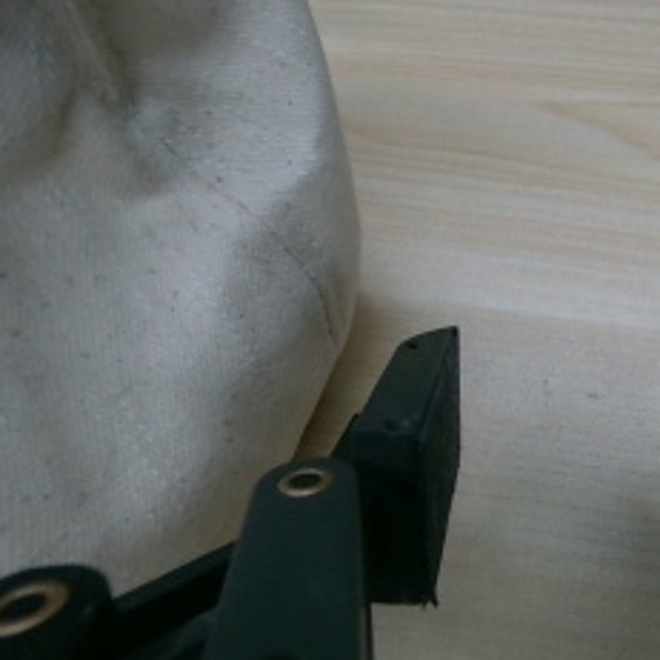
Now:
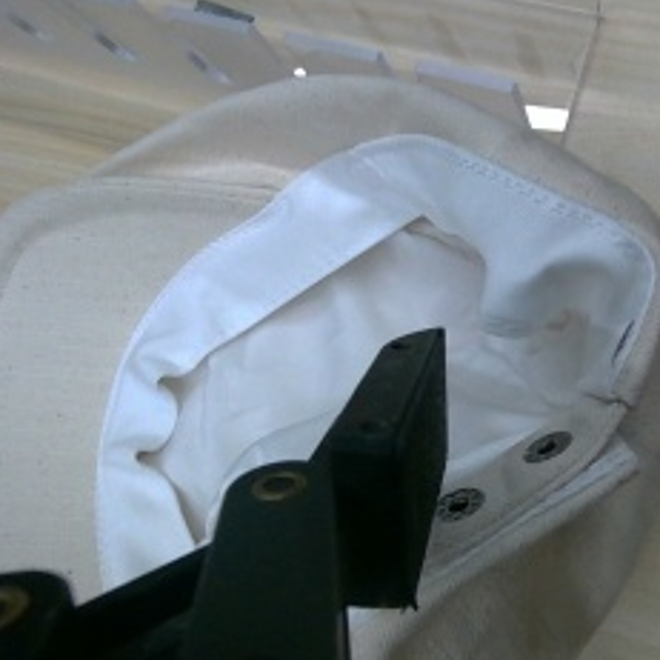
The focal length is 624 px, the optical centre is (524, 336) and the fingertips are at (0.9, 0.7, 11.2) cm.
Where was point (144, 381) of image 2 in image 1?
out of view
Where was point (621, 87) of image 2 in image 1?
[327, 30]
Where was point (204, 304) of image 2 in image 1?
out of view
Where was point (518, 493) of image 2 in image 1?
out of view
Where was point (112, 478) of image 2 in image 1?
out of view
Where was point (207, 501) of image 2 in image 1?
out of view
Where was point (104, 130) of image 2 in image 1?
out of view
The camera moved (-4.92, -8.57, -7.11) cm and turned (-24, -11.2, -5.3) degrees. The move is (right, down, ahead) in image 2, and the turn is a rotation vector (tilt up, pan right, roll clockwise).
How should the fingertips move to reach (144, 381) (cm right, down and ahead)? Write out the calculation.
Match in image 1: out of view, so can't triangulate
Estimated depth ≈ 22.3 cm
Right of the camera = (x - centre x) × depth / focal length = (144 - 524) × 22.3 / 624 = -13.6 cm
Down from the camera = (y - centre y) × depth / focal length = (381 - 336) × 22.3 / 624 = 1.6 cm
From the fingertips = (right, down, depth) - fingertips = (-13.6, 1.6, 22.3) - (0.9, 0.7, 11.2) = (-14.5, 0.9, 11.1) cm
If I closed now, would that point be between the fingertips? no
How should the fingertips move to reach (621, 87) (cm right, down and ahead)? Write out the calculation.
Match in image 1: (327, 30)
Lens distortion: small
Corrected for the turn = (327, 30) rotated by (24, 11.2, 5.3) degrees = (460, -401)
Parallax in y = -401 - 87 = -488 px
Pixels from centre = -401 - 336 = -737 px
Depth = (focal length × move down - pixels from centre × move ahead) / parallax = (624 × (-8.57) - (-737) × (-7.11)) / (-488) = (-5347.68 - 5240.07) / (-488) = -10587.75 / (-488) = 21.7 cm
Right of the camera = (x - centre x) × depth / focal length = (621 - 524) × 21.7 / 624 = 3.4 cm
Down from the camera = (y - centre y) × depth / focal length = (87 - 336) × 21.7 / 624 = -8.7 cm
From the fingertips = (right, down, depth) - fingertips = (3.4, -8.7, 21.7) - (0.9, 0.7, 11.2) = (2.5, -9.4, 10.5) cm
If I closed now, would that point be between the fingertips? no
